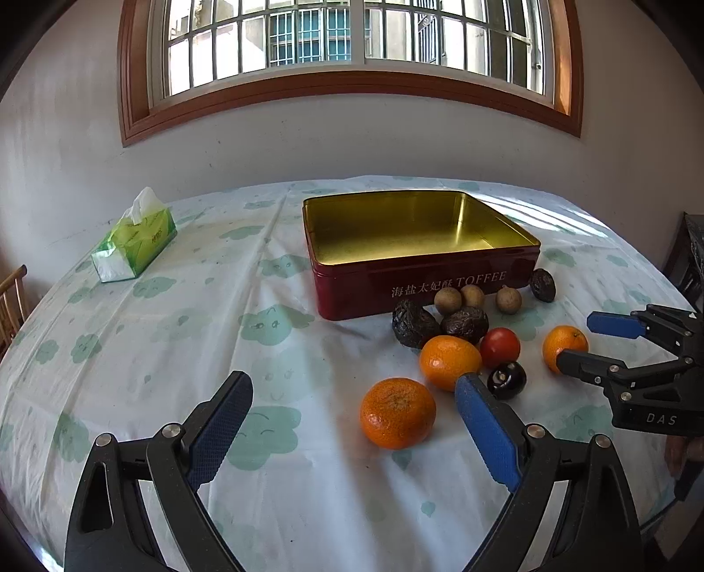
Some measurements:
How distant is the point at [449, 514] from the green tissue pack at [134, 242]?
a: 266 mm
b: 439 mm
b

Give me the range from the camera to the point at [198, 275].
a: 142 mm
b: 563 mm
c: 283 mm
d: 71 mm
c

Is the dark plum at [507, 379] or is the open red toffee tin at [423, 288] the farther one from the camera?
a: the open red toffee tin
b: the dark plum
a

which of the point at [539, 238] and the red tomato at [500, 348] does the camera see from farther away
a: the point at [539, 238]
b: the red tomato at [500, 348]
a

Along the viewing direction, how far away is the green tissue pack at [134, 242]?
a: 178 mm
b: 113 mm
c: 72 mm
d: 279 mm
d

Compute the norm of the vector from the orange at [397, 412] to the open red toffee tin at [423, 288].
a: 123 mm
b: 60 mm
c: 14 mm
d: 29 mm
a

